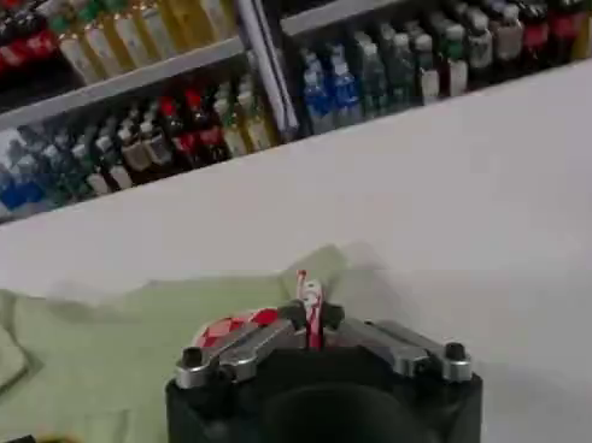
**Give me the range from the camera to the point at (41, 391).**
About 9.4 in.

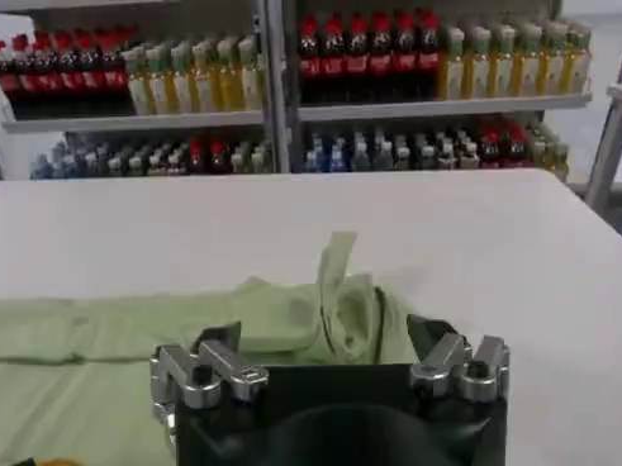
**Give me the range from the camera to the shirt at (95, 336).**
About 14.0 in.

